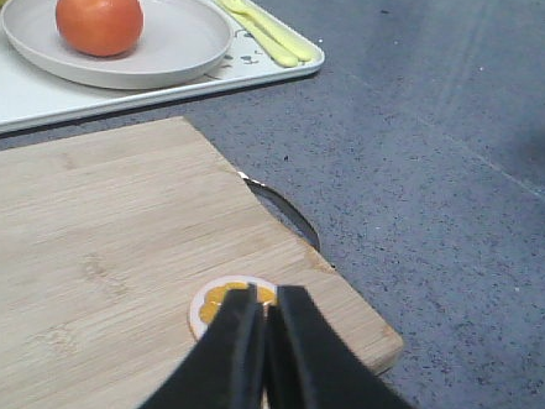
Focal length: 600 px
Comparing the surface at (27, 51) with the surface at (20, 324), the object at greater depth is the surface at (27, 51).
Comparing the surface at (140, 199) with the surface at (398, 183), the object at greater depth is the surface at (398, 183).
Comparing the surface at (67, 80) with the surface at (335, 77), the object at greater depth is the surface at (335, 77).
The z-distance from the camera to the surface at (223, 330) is 10.3cm.
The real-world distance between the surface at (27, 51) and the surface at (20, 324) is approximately 26.1cm.
